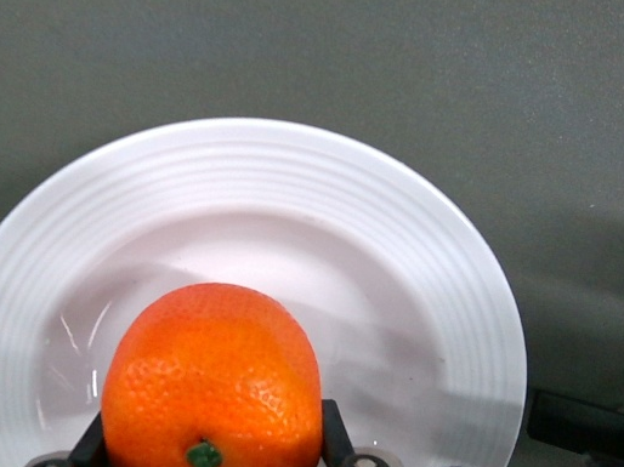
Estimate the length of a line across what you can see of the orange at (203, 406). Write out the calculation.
Real size ≈ 6.0 cm
Opposite edges: (101, 406), (321, 406)
Size in the image = 321 − 101 = 220 px
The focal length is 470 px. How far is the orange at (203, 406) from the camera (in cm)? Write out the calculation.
Depth = focal length × real size ÷ size in the image = 470 × 6.0 ÷ 220 = 12.8 cm
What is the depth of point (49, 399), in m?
0.188
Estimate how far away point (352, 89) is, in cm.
17.9
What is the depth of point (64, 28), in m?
0.172
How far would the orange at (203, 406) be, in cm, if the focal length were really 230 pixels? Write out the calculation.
Depth = focal length × real size ÷ size in the image = 230 × 6.0 ÷ 220 = 6.3 cm
